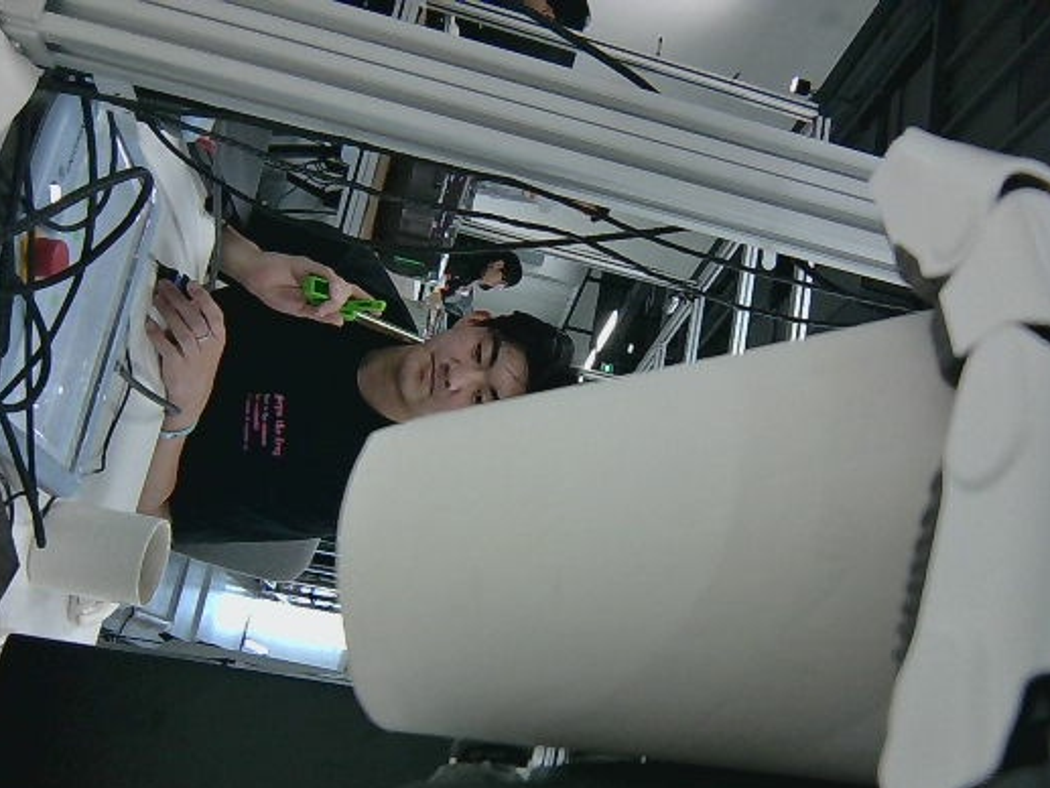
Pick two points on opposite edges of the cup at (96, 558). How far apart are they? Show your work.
Real size ≈ 7.7 cm
Edges: (89, 595), (107, 510)
Size in pixels = √((107 − 89)² + (595 − 510)²) = 87 px
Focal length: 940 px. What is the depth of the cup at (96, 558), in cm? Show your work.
Distance = focal length × real size / size in pixels = 940 × 7.7 / 87 = 83.2 cm
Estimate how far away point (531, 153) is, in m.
0.492
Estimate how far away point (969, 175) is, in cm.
9.5
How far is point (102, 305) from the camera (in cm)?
78.3
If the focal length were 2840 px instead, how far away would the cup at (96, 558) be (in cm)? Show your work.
Distance = focal length × real size / size in pixels = 2840 × 7.7 / 87 = 251.4 cm
